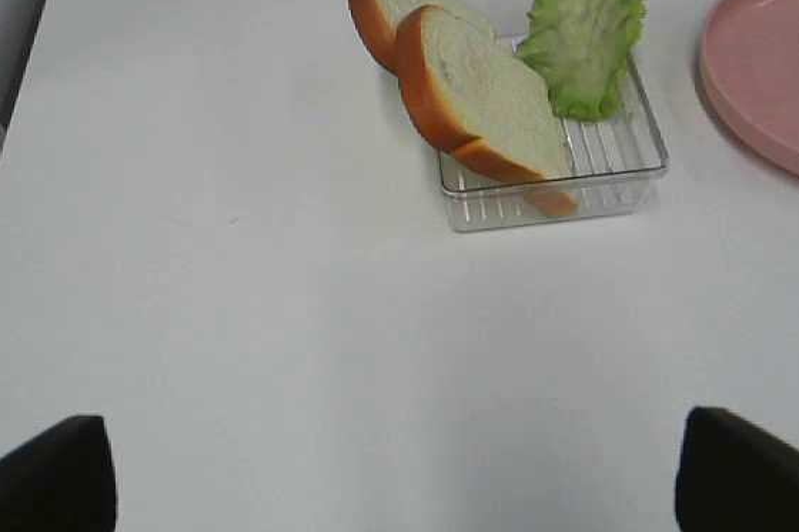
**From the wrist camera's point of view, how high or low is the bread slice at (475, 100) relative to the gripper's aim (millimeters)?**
Up 24 mm

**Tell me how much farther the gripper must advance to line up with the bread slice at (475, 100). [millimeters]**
298 mm

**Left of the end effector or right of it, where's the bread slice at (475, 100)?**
Right

